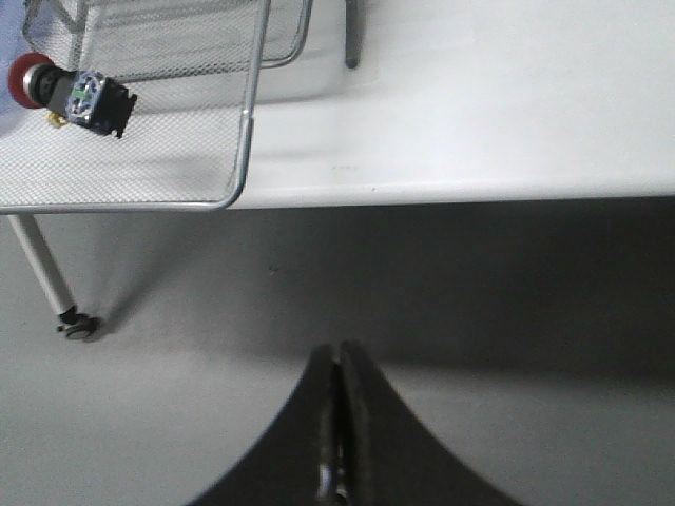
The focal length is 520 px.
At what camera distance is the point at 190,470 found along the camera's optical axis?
1.187m

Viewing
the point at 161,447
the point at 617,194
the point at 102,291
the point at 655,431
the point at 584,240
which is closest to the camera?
the point at 617,194

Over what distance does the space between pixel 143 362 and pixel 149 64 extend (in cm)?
98.8

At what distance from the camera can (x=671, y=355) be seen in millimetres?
961

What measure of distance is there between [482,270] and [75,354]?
105.5 cm

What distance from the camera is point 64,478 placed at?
4.173ft

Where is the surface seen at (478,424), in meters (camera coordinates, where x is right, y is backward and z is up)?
(0.284, -1.033, -0.362)

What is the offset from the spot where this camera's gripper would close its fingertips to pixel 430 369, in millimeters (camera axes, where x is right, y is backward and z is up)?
(200, -978, -239)

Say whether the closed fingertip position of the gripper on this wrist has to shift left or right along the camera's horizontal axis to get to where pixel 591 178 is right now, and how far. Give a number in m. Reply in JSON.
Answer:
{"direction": "right", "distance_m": 0.165}

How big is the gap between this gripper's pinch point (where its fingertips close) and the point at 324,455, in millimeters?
46

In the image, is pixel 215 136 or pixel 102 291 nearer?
pixel 215 136

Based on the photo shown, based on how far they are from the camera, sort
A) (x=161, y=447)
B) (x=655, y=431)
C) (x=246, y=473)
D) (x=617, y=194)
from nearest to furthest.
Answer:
(x=246, y=473) < (x=617, y=194) < (x=655, y=431) < (x=161, y=447)

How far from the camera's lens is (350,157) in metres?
0.402

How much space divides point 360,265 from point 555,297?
42.1cm

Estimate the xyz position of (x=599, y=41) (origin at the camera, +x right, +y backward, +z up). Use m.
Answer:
(0.190, -0.375, 0.143)

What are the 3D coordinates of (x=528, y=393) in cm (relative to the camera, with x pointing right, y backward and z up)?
(38.0, -102.2, -29.9)

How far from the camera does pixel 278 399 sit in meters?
1.179

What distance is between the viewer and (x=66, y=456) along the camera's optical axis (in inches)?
50.67

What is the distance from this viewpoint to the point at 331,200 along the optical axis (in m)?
0.400

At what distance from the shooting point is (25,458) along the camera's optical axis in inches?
52.06

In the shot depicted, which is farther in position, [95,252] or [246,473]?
[95,252]

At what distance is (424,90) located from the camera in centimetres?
40.3

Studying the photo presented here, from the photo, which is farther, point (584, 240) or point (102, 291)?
point (102, 291)

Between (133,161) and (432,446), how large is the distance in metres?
0.446

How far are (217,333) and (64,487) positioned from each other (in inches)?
20.42

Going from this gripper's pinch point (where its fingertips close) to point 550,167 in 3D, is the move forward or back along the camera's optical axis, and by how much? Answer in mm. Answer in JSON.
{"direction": "forward", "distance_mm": 237}

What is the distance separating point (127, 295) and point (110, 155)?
998 millimetres
